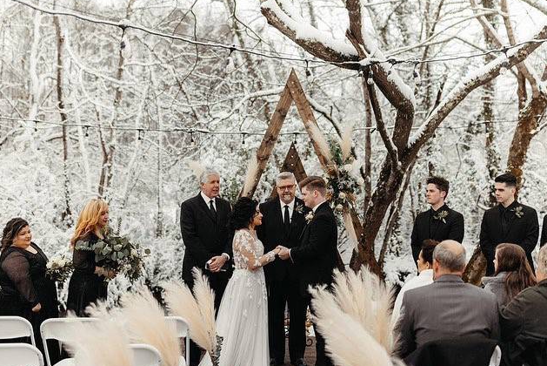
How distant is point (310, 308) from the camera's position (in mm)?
4609

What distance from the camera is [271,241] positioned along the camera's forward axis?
633cm

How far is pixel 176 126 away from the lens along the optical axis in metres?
12.5

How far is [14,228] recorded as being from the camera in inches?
201

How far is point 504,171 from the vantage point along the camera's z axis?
11.9 metres

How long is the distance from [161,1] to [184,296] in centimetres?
1036

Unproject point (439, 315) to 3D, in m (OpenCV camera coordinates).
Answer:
(0.81, 0.65, 3.31)

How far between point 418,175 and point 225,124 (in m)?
3.66

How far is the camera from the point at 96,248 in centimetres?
516

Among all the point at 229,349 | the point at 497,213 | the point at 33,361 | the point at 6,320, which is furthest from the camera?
the point at 497,213

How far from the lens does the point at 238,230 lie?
523cm

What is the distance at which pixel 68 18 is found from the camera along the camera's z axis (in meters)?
12.8

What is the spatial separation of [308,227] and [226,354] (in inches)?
44.9

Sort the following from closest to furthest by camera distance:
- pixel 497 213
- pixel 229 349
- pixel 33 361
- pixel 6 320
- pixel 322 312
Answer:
pixel 322 312 < pixel 33 361 < pixel 6 320 < pixel 229 349 < pixel 497 213

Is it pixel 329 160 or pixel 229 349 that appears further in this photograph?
pixel 329 160

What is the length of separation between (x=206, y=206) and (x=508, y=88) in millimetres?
8675

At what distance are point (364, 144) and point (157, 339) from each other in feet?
35.0

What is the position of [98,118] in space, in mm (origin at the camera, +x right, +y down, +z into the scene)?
(-3135, -1147, 12167)

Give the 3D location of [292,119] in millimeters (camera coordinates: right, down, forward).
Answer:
(335, -1104, 11841)

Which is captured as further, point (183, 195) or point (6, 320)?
point (183, 195)

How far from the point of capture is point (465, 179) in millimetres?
12369

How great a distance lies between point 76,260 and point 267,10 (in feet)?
9.59

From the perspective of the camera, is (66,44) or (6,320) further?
(66,44)
